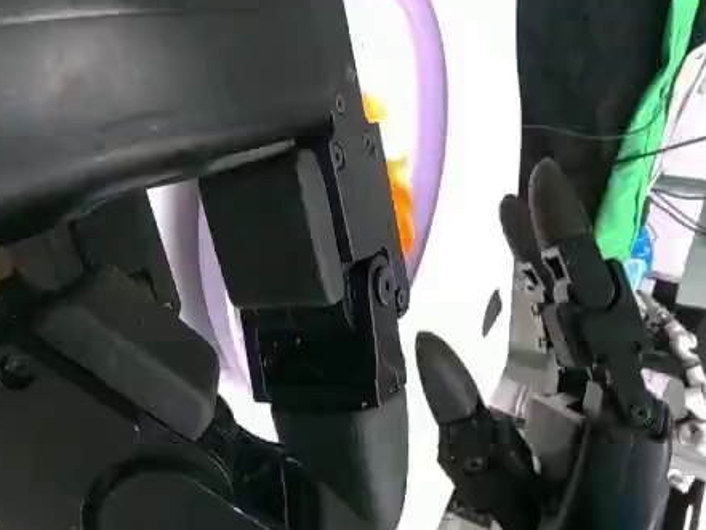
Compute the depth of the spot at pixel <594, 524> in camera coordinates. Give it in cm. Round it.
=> It's 22 centimeters away.
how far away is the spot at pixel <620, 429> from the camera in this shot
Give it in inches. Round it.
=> It's 8 inches away.
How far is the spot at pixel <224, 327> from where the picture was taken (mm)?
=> About 221 millimeters from the camera.
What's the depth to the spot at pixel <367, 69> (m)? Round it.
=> Estimated at 0.31 meters.
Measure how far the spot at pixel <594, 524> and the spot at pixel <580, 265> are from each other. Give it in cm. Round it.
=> That's roughly 9 centimeters.
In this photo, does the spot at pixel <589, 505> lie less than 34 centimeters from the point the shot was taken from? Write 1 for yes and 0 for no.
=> 1
